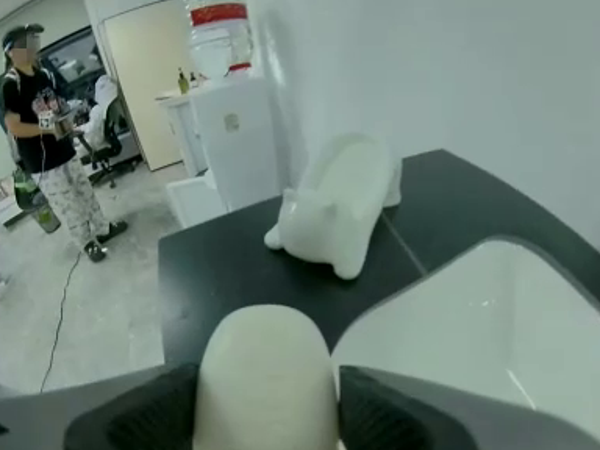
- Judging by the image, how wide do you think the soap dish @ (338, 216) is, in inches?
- 3.0 in
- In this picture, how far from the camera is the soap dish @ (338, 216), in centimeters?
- 17.2 cm
